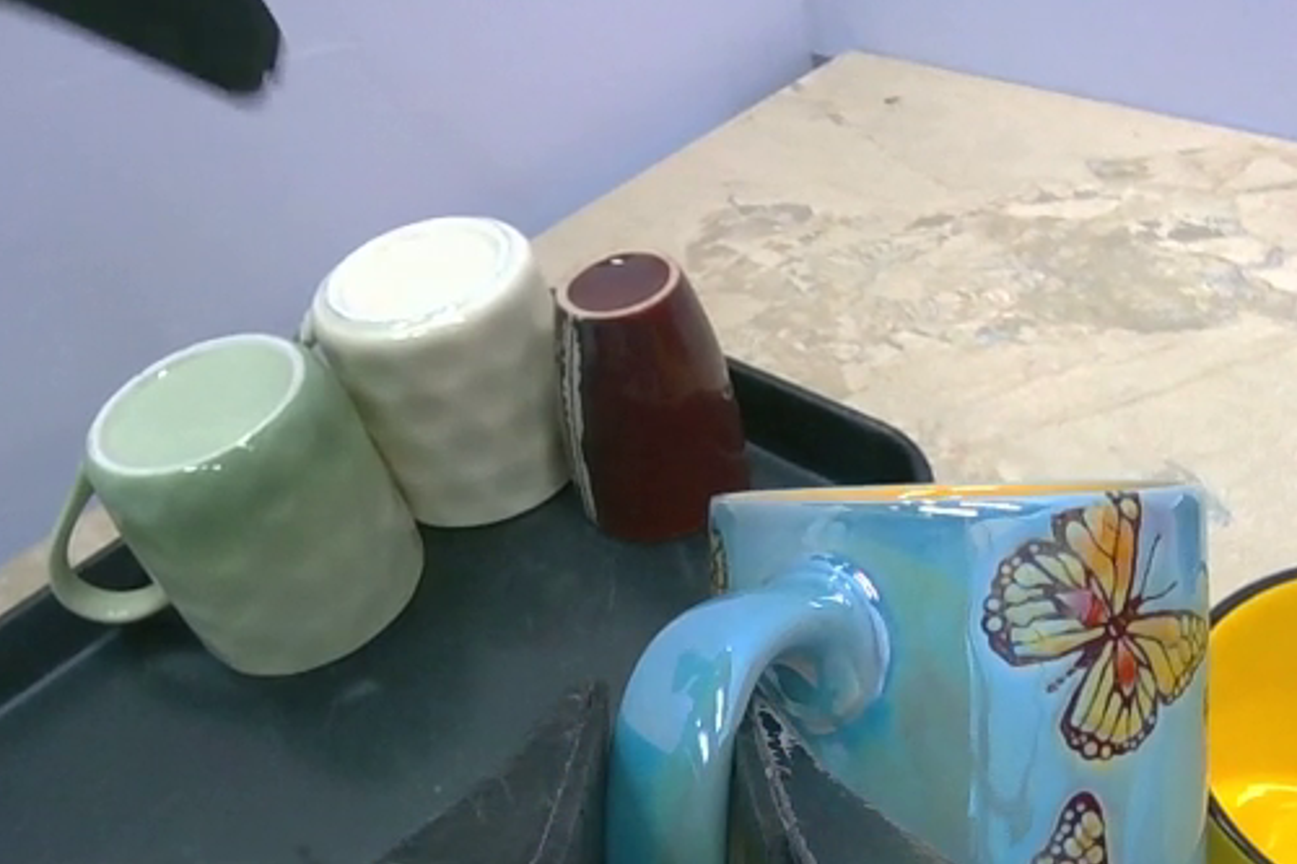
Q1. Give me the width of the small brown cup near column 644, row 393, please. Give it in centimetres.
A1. Looks like 5.7 cm.

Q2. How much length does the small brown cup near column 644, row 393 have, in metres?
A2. Somewhere around 0.099 m.

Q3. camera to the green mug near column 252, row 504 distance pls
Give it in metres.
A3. Approximately 0.307 m.

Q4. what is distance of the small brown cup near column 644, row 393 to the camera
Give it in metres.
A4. It's roughly 0.331 m from the lens.

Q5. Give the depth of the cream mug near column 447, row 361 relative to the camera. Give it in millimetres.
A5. Its depth is about 341 mm.

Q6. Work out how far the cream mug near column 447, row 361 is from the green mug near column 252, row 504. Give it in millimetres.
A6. Looks like 79 mm.

